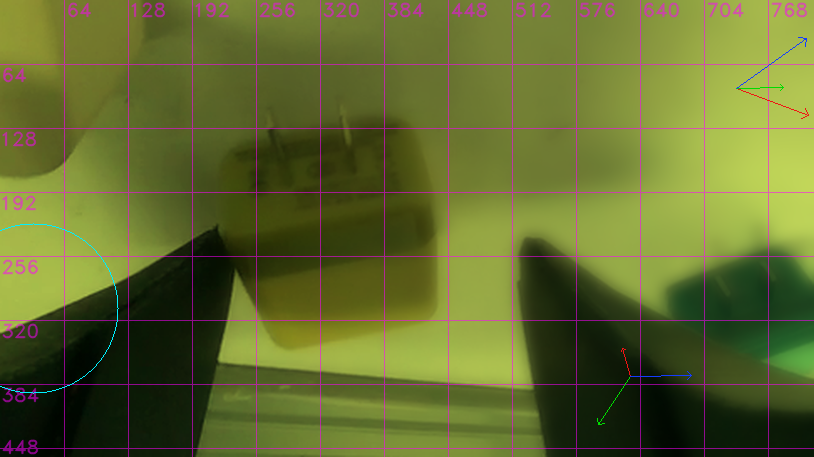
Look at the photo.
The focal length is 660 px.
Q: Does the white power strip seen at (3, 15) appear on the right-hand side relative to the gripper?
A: no
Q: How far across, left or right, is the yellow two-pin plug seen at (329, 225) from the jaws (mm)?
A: left 7
